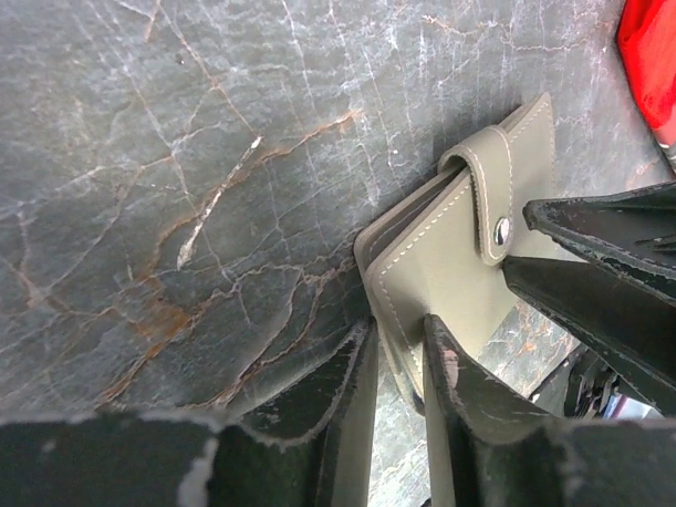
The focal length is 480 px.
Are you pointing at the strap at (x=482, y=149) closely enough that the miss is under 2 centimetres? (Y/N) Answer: N.
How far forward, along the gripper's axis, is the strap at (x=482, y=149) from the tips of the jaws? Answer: 4.0 centimetres.
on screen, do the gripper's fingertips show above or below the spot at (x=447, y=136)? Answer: Below.
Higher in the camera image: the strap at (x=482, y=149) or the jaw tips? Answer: The strap at (x=482, y=149).
